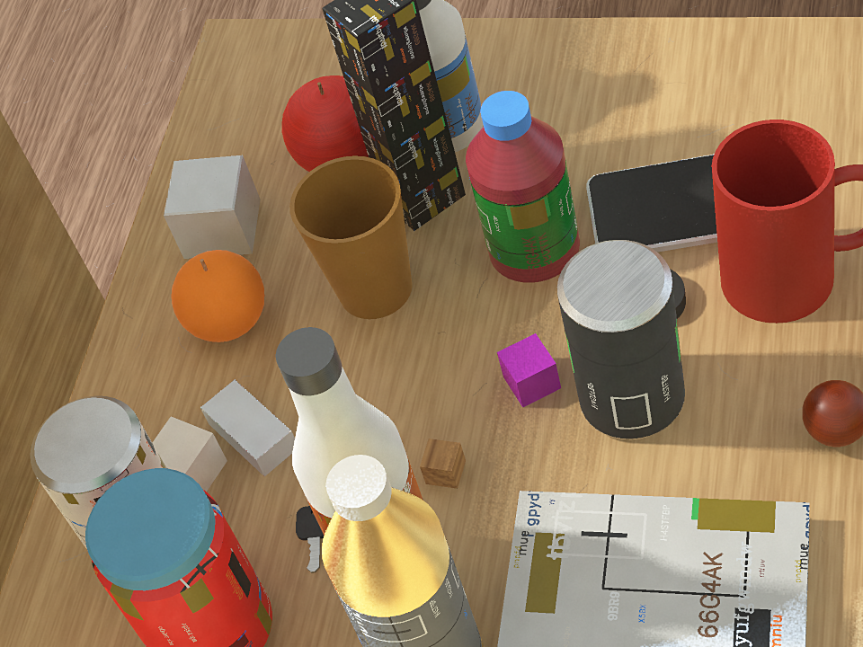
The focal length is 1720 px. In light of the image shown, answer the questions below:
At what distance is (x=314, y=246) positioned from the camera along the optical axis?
42.86 inches

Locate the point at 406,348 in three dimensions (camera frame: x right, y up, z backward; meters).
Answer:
(-0.016, -0.016, -1.134)

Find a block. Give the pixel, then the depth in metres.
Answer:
(442, 463), 1.051 metres

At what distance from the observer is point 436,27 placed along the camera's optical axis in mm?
1150

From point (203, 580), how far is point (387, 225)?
267 millimetres

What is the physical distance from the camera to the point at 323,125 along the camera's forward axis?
1.19 m

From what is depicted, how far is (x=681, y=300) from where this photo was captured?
110.1 cm

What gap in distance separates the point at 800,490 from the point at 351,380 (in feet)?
0.98

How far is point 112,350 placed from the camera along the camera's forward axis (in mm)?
1179

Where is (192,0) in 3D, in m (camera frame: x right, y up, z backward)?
(-0.333, 0.451, -2.402)

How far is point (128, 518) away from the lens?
36.83 inches

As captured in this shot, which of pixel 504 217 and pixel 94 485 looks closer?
pixel 94 485

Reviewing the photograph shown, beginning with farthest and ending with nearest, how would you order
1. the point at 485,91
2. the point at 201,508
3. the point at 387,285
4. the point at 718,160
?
the point at 485,91 > the point at 387,285 > the point at 718,160 > the point at 201,508

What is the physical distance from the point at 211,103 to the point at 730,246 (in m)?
0.45

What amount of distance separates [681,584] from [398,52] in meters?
0.37

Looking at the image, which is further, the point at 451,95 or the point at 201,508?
the point at 451,95

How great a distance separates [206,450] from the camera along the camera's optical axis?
1.08m

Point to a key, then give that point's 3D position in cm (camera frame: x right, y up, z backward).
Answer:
(309,534), at (-7.5, -13.0, -105.9)

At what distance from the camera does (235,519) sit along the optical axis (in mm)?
1079
